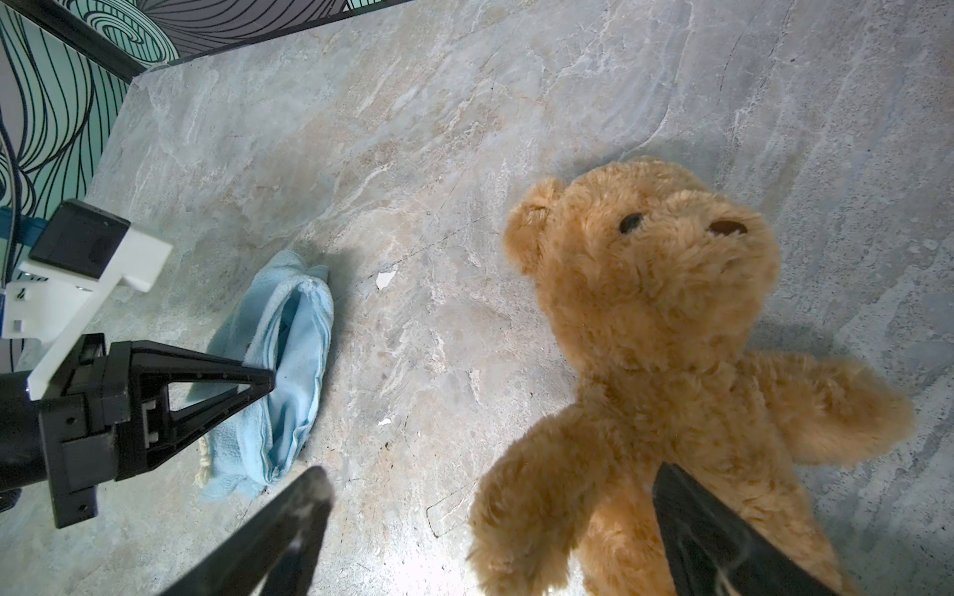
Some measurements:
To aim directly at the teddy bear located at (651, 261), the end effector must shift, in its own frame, up.
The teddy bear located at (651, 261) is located 10 cm from the end effector's fingertips.
